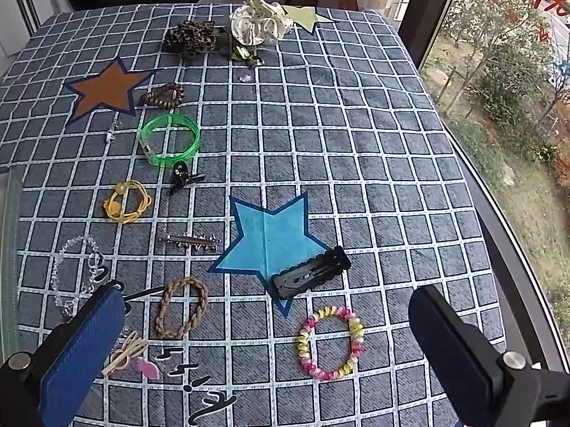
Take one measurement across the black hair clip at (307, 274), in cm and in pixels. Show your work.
Real size ≈ 8.3 cm
Edge pixels: (273, 291), (347, 256)
Size in pixels = sqrt((347 - 273)^2 + (291 - 256)^2) = 82 px
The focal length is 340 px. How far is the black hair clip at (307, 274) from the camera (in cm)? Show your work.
Distance = focal length * real size / size in pixels = 340 * 8.3 / 82 = 34.4 cm
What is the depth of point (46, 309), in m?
0.28
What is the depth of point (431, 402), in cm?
26.2
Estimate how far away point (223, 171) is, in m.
0.39
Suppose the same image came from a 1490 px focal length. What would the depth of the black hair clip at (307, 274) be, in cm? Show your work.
Distance = focal length * real size / size in pixels = 1490 * 8.3 / 82 = 150.8 cm
